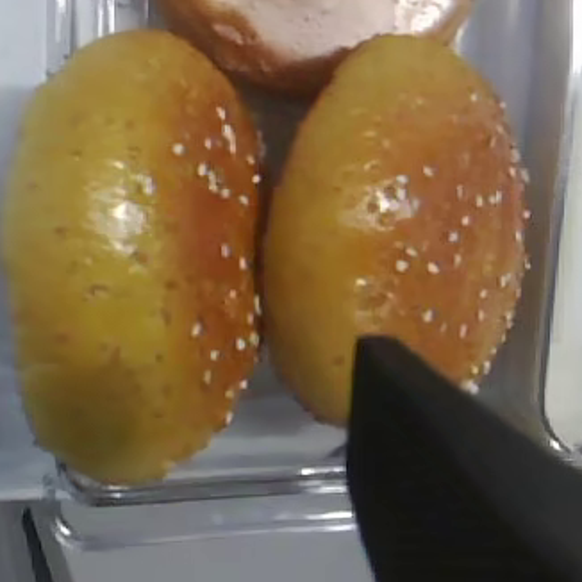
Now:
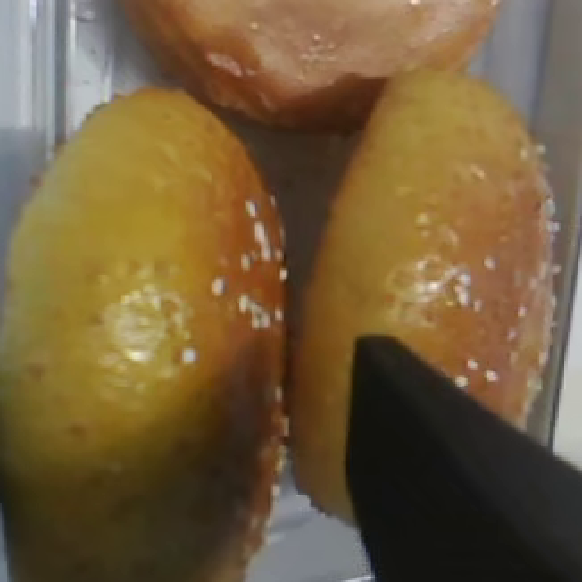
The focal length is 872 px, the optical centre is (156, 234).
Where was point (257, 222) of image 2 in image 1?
[226, 124]
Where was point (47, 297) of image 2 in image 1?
[44, 139]
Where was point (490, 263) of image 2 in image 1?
[429, 172]
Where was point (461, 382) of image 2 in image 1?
[401, 267]
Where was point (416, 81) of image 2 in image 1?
[382, 40]
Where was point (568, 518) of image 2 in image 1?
on the gripper
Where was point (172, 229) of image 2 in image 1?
[143, 101]
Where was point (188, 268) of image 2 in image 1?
[153, 129]
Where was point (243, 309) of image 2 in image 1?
[202, 174]
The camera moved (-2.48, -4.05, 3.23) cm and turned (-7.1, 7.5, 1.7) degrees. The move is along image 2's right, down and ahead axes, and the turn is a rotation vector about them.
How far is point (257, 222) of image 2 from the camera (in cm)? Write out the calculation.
Match in image 1: (226, 124)
Lens distortion: small
With the camera's turn undone = (226, 124) rotated by (7.1, -7.5, -1.7) degrees = (107, 12)
Parallax in y = 12 − 222 = -210 px
Pixels from centre = 12 − 234 = -222 px
Depth = (focal length × move down − pixels from centre × move ahead) ÷ parallax = (872 × (-4.05) − (-222) × 3.23) ÷ (-210) = (-3531.6 − (-717.06)) ÷ (-210) = -2814.54 ÷ (-210) = 13.4 cm
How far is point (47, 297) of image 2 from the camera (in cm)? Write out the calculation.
Match in image 1: (44, 139)
Lens distortion: small
With the camera's turn undone = (44, 139) rotated by (7.1, -7.5, -1.7) degrees = (-83, 29)
Parallax in y = 29 − 297 = -268 px
Pixels from centre = 29 − 234 = -205 px
Depth = (focal length × move down − pixels from centre × move ahead) ÷ parallax = (872 × (-4.05) − (-205) × 3.23) ÷ (-268) = (-3531.6 − (-662.15)) ÷ (-268) = -2869.45 ÷ (-268) = 10.7 cm
